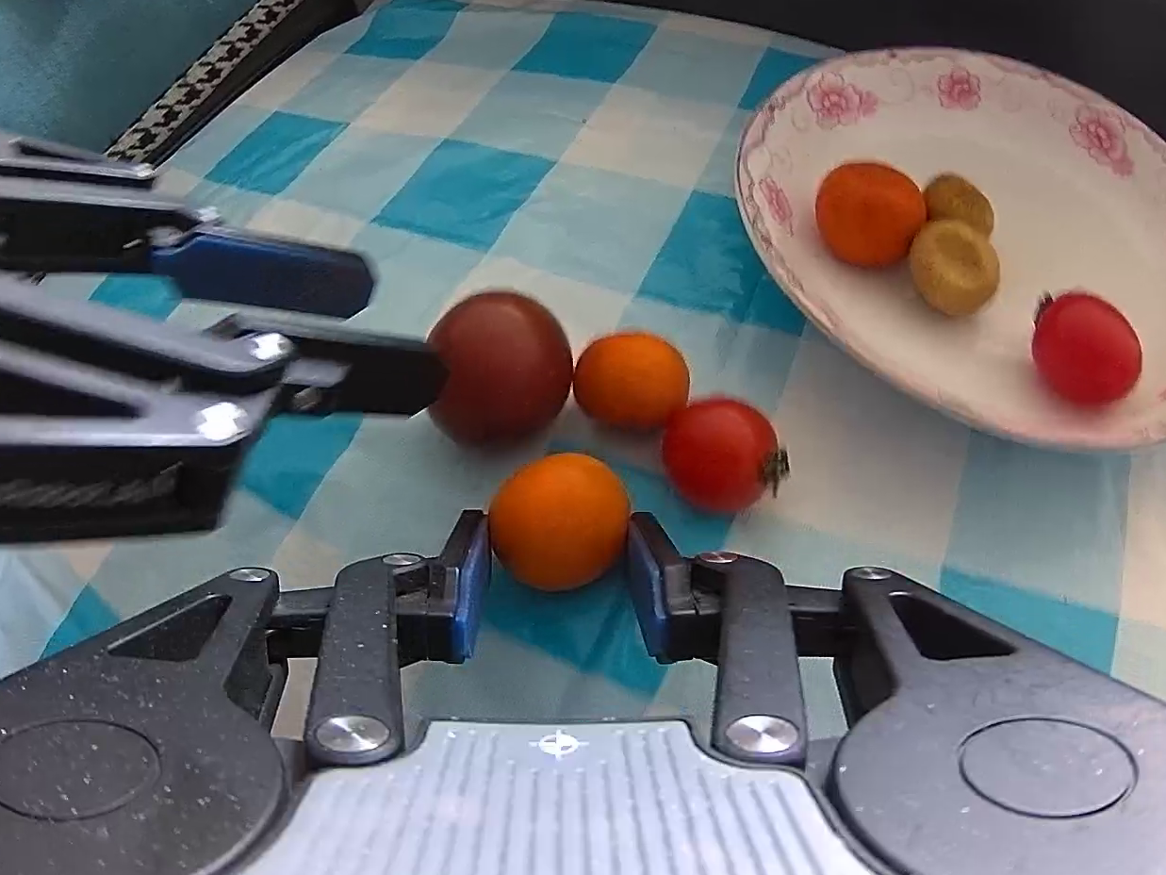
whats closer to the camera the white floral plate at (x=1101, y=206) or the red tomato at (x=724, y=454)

The red tomato.

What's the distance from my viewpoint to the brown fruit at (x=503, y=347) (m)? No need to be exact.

0.17m.

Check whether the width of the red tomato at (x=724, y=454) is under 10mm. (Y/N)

N.

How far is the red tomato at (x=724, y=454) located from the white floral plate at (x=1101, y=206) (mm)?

183mm.

